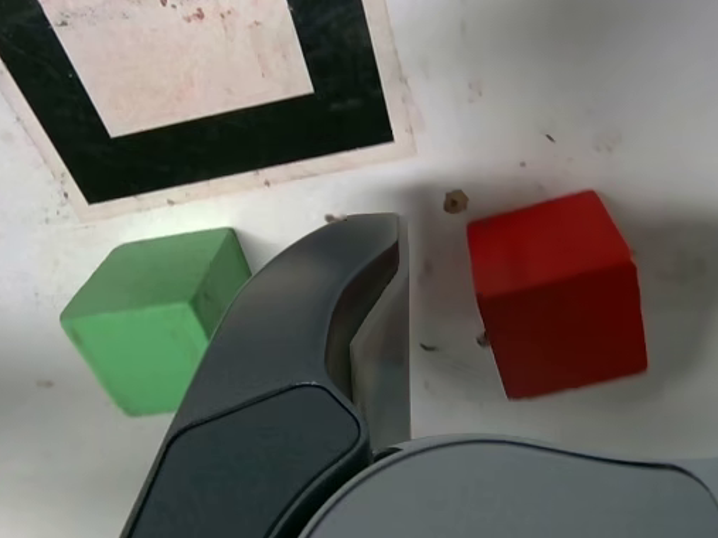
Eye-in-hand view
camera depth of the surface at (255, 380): 78 millimetres
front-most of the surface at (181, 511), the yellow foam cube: not in the image
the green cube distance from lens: 151 millimetres
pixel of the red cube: (558, 293)
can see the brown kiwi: no
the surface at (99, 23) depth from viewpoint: 141 millimetres
